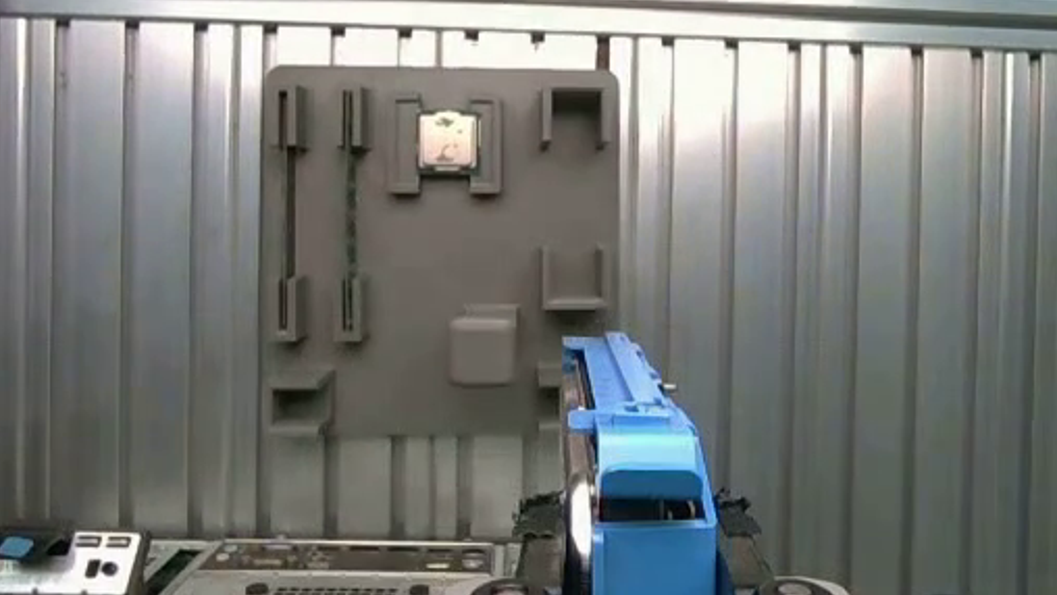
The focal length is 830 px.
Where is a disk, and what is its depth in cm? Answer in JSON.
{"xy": [635, 419], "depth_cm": 15.5}
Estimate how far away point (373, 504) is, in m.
0.492
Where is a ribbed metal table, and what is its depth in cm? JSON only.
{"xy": [929, 302], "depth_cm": 51.7}
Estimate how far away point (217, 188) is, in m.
0.483
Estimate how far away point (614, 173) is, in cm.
49.5
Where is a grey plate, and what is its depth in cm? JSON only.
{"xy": [440, 254], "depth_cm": 48.5}
